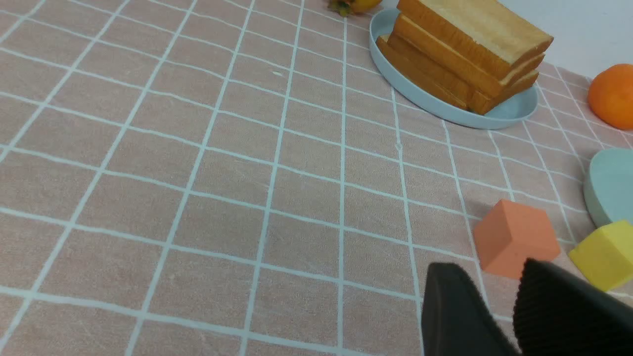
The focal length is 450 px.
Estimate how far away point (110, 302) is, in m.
0.216
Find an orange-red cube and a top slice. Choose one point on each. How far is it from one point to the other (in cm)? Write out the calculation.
Orange-red cube: at (513, 234), depth: about 28.8 cm
Top slice: at (484, 31), depth: about 39.2 cm
Offset across the image: about 16.7 cm
Depth offset = 39.2 - 28.8 = 10.4 cm
Straight-line distance = sqrt(offset across the image^2 + depth offset^2) = sqrt(16.7^2 + 10.4^2) = 19.7 cm
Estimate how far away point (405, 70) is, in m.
0.446
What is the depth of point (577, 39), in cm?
54.6
